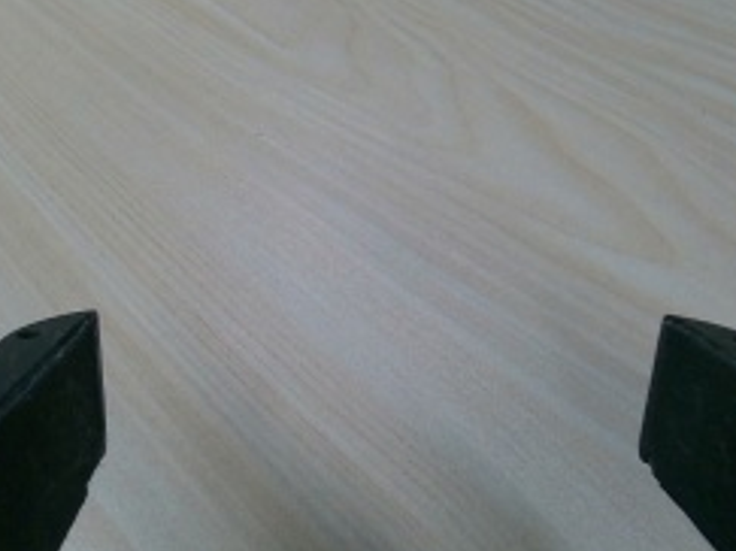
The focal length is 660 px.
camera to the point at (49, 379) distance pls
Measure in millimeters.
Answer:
74 millimeters
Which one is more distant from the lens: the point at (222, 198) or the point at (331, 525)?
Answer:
The point at (222, 198)
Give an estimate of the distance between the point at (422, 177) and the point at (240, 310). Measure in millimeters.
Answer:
60 millimeters
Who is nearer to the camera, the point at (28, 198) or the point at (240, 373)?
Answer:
The point at (240, 373)
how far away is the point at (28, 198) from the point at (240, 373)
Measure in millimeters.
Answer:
84 millimeters
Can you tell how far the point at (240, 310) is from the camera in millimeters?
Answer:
157 millimeters
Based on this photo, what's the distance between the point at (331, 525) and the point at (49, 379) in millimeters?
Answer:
75 millimeters
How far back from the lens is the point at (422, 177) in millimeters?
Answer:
178 millimeters
